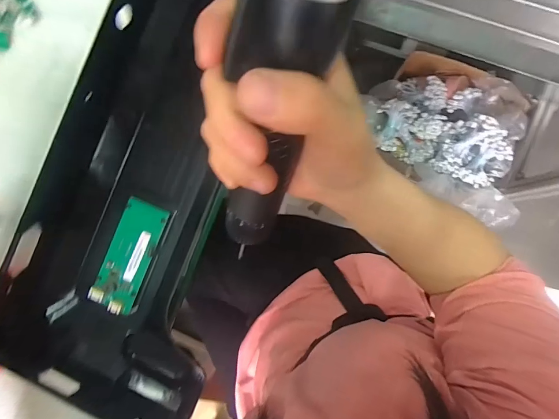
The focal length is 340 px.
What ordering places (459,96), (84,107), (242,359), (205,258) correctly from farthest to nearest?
1. (459,96)
2. (205,258)
3. (242,359)
4. (84,107)

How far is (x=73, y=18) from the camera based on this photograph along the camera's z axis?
1.407ft

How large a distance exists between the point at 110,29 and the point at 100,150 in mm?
114

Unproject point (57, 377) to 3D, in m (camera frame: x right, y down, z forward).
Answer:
(-0.197, 0.149, 0.300)

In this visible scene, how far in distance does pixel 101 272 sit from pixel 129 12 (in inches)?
10.02

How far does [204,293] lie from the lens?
58.1cm

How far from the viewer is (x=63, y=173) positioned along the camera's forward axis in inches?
12.63

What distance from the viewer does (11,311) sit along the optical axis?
1.064 ft

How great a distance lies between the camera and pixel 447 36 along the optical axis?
0.936 m

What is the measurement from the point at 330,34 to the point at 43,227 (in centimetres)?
32.0

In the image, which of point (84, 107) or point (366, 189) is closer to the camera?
point (366, 189)

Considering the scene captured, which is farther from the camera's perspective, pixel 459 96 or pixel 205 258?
pixel 459 96

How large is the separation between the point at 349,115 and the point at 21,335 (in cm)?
38.4

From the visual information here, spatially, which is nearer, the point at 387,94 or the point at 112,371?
the point at 112,371

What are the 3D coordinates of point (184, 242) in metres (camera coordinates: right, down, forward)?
(-0.098, 0.034, 0.352)

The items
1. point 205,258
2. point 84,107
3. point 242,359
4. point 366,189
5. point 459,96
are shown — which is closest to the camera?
point 366,189

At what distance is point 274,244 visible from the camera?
64.2 cm

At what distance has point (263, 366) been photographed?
45.6 centimetres

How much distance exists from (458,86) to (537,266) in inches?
23.97

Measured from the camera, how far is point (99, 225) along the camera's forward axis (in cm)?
36.5

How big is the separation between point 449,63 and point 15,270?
3.251 feet

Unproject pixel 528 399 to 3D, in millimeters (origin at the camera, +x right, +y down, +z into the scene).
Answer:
(126, 97, 174)

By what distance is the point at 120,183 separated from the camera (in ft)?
1.194
